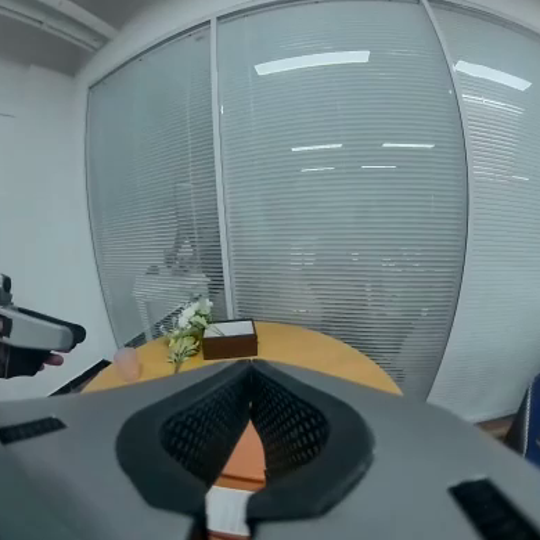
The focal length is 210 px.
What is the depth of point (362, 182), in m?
0.772
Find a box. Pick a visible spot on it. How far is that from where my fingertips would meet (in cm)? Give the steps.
Where the fingertips would meet: pixel (244, 360), depth: about 10.7 cm
Box: pixel (231, 338), depth: about 72.2 cm
Ahead = object depth - fingertip depth = 72.2 - 10.7 = 61.5 cm
Right of the fingertips: about -8.3 cm
Down from the fingertips: about 22.1 cm
Straight-line distance = sqrt(ahead^2 + right^2 + down^2) = sqrt(61.5^2 + (-8.3)^2 + 22.1^2) = 65.9 cm
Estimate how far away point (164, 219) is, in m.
1.092
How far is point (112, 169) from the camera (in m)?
1.135
